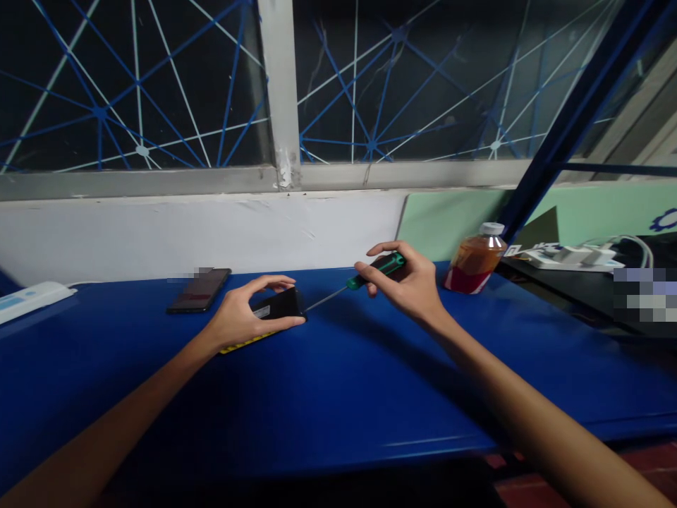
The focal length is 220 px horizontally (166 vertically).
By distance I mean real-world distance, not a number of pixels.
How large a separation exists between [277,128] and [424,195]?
0.341m

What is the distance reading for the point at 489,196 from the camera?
52.3 cm

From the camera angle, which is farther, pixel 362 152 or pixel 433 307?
pixel 362 152

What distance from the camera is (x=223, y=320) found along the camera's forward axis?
23.3 cm

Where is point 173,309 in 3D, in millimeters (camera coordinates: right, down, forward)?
(-301, 134, 356)

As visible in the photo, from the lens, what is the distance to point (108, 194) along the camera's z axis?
390mm

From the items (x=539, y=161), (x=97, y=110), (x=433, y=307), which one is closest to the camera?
(x=433, y=307)

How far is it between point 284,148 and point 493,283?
2.330 feet

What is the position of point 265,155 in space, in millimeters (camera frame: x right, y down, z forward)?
(-154, -272, 428)

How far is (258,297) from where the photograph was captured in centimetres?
34.0

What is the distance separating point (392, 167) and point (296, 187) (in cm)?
23.5

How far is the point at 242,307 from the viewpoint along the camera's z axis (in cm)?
24.4

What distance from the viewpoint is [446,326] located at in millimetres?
248

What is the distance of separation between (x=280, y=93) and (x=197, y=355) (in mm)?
538

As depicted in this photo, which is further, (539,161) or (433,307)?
(539,161)

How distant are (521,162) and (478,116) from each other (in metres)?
0.208

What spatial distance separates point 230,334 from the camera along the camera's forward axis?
22.6cm

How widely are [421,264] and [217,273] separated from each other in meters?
0.445

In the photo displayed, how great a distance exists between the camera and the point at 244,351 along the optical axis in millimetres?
293

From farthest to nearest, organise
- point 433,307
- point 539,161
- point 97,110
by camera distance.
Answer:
point 539,161, point 97,110, point 433,307

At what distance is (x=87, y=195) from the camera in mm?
381

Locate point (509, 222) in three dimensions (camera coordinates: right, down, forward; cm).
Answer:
(38.0, -9.4, 55.5)
